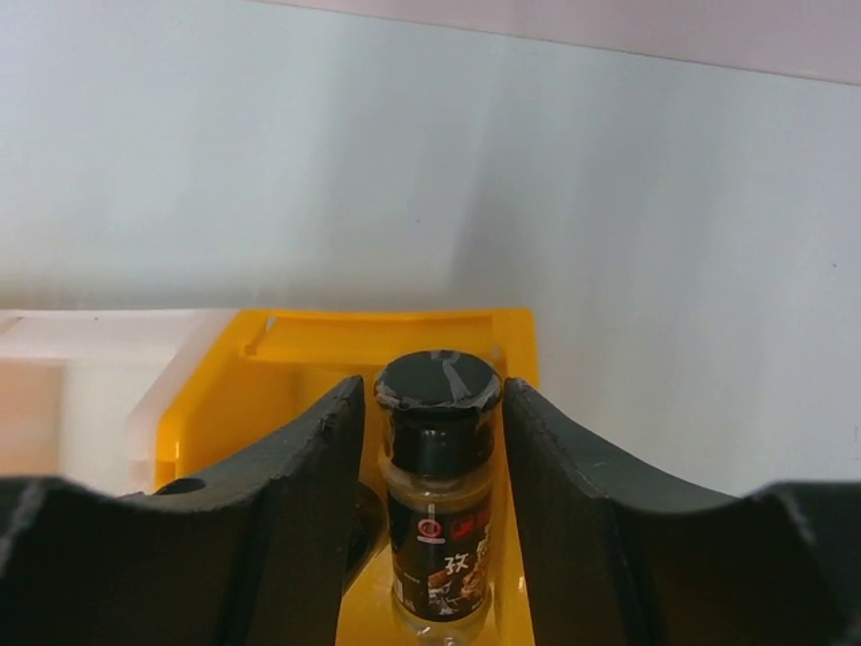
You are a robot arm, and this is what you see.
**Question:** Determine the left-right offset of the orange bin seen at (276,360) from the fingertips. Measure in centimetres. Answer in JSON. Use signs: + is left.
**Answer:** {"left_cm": 6.2}

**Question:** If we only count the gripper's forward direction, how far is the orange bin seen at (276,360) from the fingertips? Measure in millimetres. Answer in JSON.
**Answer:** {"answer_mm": 39}

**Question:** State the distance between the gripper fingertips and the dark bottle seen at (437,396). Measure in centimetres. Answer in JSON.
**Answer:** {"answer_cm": 2.3}

